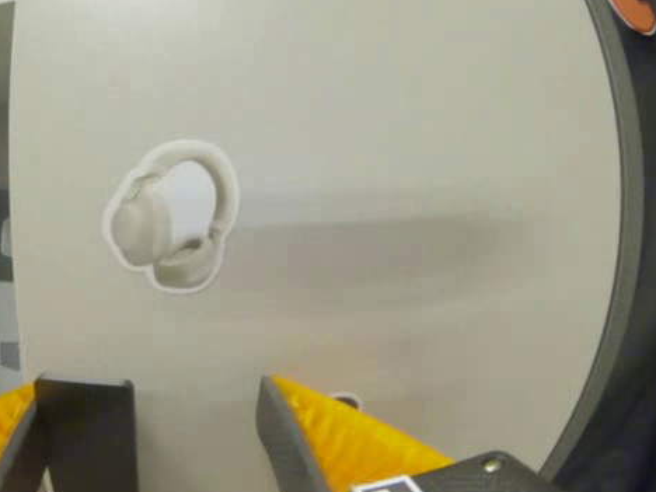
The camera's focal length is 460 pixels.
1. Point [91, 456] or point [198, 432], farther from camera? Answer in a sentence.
For point [91, 456] versus point [198, 432], the deeper object is point [198, 432].
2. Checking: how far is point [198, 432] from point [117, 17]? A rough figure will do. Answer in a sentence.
Point [198, 432] and point [117, 17] sit about 0.17 m from each other.
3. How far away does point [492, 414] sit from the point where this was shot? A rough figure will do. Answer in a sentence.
Point [492, 414] lies at roughly 0.18 m from the camera.
